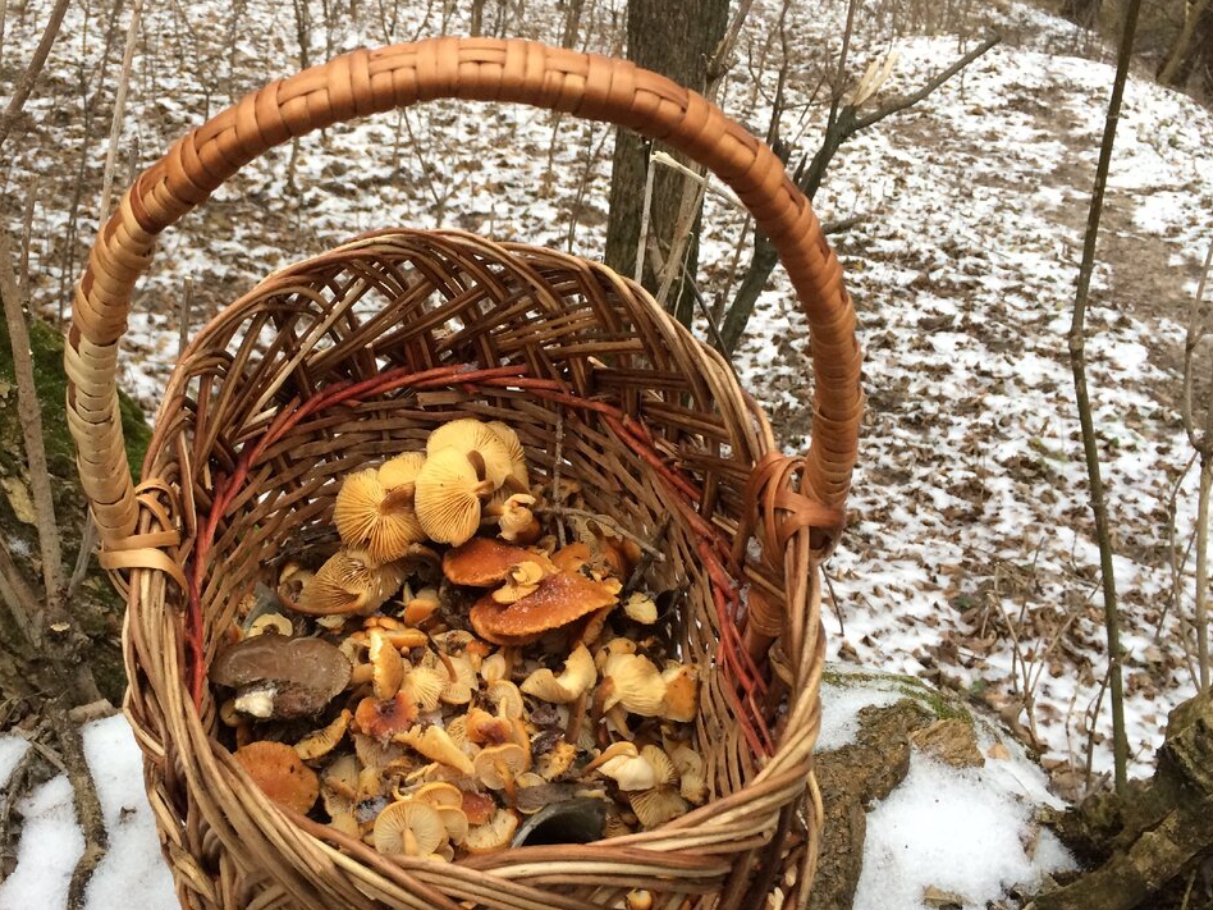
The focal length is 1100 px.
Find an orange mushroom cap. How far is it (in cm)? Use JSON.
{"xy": [539, 609], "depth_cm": 52.5}
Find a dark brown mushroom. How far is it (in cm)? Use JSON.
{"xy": [283, 676], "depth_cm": 49.4}
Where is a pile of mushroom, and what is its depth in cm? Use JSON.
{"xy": [461, 668], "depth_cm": 54.2}
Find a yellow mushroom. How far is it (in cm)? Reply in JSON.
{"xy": [346, 585], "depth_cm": 56.6}
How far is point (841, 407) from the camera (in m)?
0.41
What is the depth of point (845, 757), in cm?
56.4
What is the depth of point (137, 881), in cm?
51.8
